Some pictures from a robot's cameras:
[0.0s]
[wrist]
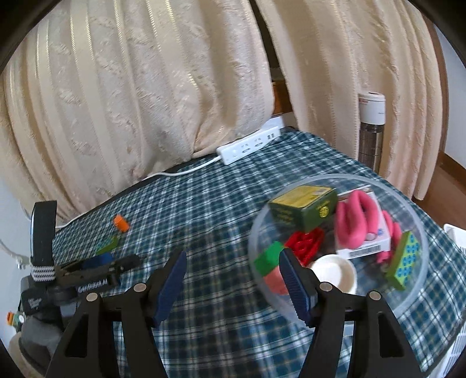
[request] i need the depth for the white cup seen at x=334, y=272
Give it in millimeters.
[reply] 149 millimetres
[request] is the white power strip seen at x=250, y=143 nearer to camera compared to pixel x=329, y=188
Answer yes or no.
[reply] no
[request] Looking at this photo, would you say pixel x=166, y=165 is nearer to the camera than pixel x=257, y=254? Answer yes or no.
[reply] no
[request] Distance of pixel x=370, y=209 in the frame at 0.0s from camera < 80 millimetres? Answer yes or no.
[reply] no
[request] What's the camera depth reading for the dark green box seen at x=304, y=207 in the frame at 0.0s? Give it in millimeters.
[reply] 177 millimetres
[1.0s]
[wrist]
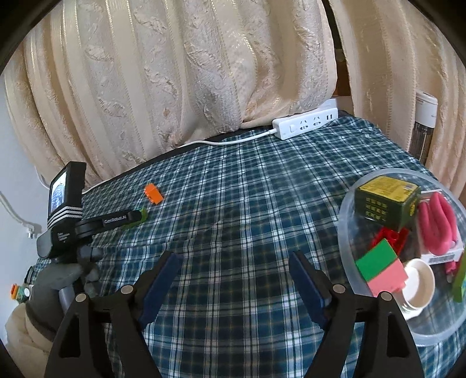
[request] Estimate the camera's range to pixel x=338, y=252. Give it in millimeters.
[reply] 163 millimetres
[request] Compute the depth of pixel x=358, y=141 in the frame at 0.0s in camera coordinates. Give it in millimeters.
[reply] 429 millimetres
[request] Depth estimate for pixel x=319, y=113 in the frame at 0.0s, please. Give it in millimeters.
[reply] 470 millimetres
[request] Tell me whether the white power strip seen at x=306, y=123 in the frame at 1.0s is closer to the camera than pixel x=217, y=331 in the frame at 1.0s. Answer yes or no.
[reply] no
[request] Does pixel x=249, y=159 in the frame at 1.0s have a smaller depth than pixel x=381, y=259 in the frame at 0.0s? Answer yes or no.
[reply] no
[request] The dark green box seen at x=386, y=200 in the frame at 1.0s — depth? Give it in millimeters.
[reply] 125 millimetres
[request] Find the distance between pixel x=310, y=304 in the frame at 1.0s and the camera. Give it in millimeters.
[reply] 73 millimetres
